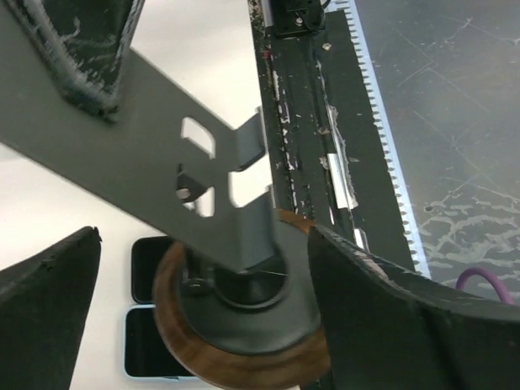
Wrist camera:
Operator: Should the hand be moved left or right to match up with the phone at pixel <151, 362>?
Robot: That's left.
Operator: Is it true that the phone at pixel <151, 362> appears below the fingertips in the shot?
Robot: Yes.
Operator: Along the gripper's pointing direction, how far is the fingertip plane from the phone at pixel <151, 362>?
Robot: 2.1 cm forward.
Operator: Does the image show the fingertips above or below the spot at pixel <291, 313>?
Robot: The fingertips appear above the spot at pixel <291, 313> in the image.
